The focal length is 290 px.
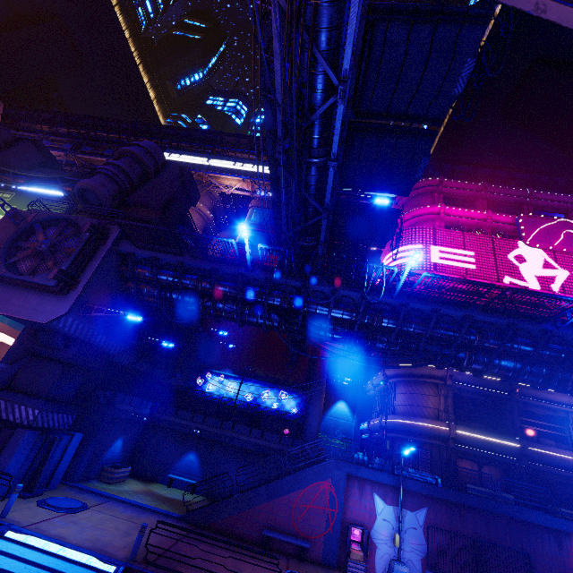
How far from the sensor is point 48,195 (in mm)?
23844

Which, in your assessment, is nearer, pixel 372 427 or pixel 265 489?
pixel 265 489

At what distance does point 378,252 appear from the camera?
72.4 ft

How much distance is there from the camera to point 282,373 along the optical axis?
32406 mm

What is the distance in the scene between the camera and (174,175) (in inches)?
1107

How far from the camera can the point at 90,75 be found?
230 feet

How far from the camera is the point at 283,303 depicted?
51.1 feet

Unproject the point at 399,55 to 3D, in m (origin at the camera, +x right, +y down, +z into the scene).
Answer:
(4.50, -9.19, 11.38)

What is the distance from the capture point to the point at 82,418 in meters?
18.3

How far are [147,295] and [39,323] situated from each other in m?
5.06

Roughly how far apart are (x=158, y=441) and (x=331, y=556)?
49.8 ft

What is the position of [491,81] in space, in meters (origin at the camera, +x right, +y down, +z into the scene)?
(37.13, -37.29, 52.00)

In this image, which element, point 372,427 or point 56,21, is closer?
point 372,427

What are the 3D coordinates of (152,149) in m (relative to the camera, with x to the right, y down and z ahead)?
(-11.67, -11.90, 24.97)

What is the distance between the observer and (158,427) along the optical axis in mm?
23547

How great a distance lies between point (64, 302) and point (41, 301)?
3.75 ft

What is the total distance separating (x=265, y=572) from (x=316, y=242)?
1484cm

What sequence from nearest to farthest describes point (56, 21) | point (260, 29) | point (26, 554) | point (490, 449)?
point (260, 29) → point (26, 554) → point (490, 449) → point (56, 21)

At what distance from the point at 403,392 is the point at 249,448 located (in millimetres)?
14192

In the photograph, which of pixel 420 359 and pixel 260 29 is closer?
pixel 260 29

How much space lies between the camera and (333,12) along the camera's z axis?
7086 mm

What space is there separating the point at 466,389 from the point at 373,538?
46.9ft

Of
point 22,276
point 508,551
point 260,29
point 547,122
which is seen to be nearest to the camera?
point 260,29
